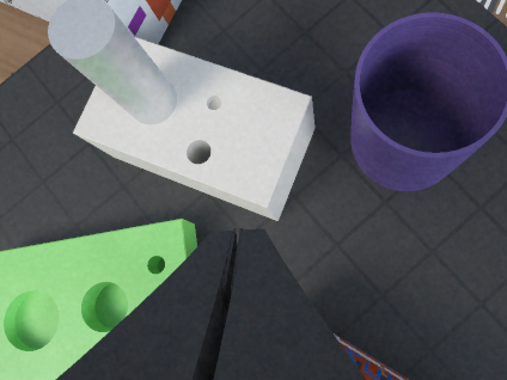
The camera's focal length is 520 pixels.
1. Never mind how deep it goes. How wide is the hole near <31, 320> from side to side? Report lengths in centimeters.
2.6
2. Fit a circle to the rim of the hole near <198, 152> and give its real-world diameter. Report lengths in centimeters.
1.1
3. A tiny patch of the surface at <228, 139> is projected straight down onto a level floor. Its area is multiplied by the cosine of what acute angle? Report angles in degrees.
0
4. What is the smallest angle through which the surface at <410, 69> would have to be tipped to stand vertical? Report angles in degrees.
1
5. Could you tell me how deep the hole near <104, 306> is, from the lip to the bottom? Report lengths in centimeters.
1.4
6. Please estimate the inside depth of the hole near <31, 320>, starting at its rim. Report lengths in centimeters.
0.9
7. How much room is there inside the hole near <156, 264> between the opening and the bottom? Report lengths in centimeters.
1.5
